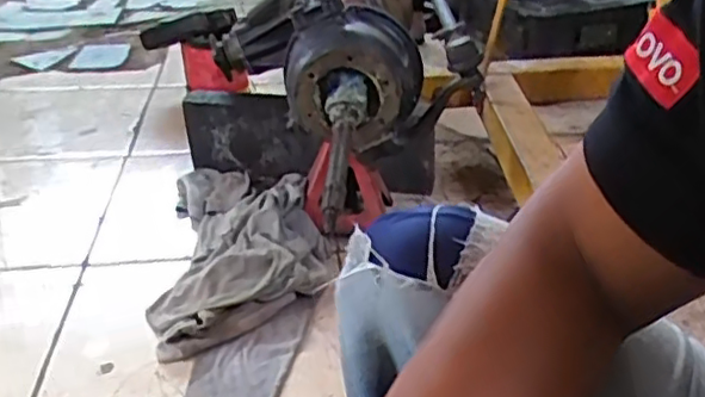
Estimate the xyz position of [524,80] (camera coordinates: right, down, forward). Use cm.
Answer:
(29.3, -20.2, 124.8)

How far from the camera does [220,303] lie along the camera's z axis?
0.996 metres

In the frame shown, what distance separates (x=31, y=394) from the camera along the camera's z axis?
90.5 cm

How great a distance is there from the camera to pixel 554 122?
57.63 inches

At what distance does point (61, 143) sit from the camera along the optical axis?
1444mm

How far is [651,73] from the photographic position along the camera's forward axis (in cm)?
29.5

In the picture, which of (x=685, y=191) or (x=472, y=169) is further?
(x=472, y=169)

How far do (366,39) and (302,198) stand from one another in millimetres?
335

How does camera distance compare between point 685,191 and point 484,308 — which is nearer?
point 685,191

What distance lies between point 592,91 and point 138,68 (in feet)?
3.152

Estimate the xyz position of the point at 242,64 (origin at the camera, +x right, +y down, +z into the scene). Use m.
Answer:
(-0.184, -0.225, 1.236)

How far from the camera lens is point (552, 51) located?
133.4cm

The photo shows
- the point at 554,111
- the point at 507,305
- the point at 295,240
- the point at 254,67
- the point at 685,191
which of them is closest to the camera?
the point at 685,191

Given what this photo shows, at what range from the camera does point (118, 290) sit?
1.095 meters

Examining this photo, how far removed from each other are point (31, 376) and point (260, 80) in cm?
68.5

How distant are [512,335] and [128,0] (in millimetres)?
1670

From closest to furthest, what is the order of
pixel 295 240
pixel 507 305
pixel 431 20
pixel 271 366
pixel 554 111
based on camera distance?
pixel 507 305 < pixel 271 366 < pixel 295 240 < pixel 554 111 < pixel 431 20

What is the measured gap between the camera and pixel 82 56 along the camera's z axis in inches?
67.70

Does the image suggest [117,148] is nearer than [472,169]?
No

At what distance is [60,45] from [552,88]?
118.9 centimetres

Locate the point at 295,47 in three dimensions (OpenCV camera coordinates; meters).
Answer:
(-0.069, -0.182, 0.882)

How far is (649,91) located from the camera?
0.959 feet

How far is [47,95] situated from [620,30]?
1.216 meters
